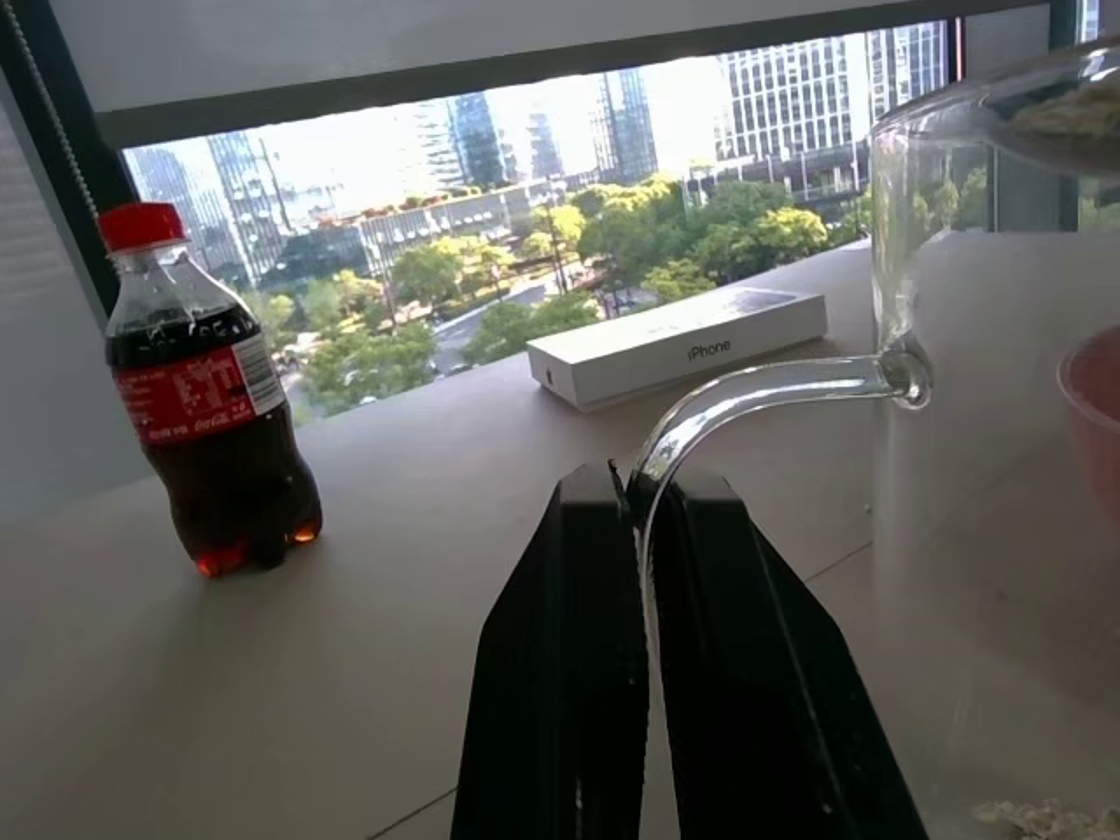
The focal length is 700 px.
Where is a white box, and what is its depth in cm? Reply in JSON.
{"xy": [597, 366], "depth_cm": 42.2}
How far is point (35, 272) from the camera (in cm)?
55.7
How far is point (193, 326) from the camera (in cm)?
27.3
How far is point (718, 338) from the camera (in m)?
0.444
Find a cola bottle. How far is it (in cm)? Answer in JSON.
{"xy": [196, 380], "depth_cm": 27.2}
